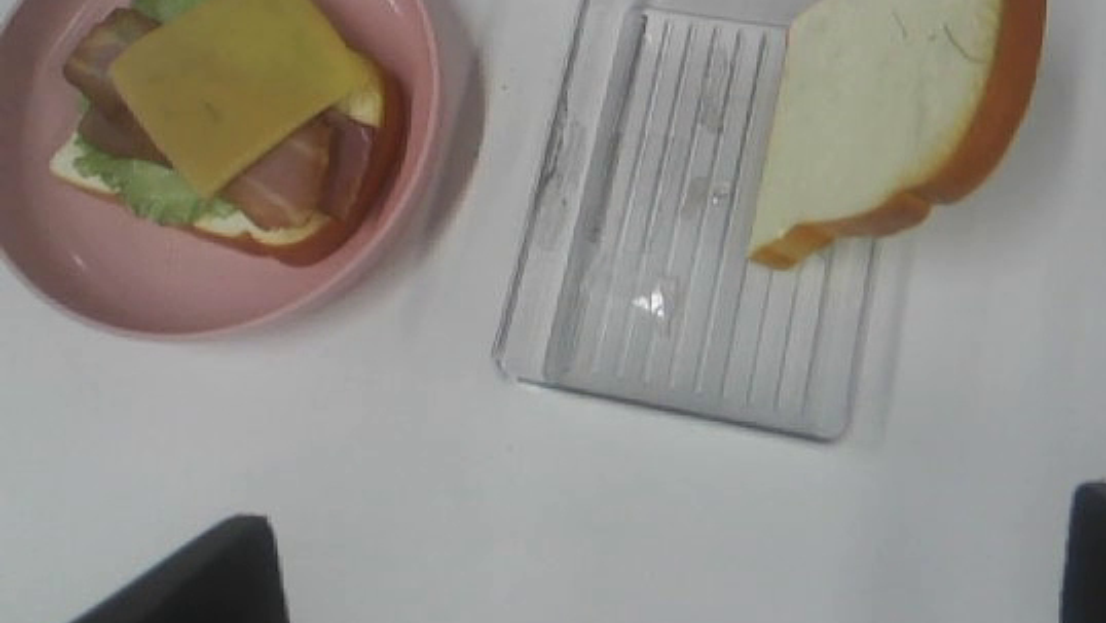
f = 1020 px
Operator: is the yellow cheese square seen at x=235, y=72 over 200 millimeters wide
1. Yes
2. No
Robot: 2
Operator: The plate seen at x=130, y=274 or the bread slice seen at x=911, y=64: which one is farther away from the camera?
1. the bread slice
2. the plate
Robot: 2
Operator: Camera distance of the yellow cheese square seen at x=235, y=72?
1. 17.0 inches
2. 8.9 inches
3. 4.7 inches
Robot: 1
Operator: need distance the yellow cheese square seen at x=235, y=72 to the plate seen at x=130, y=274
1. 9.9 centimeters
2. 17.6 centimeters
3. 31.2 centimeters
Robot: 1
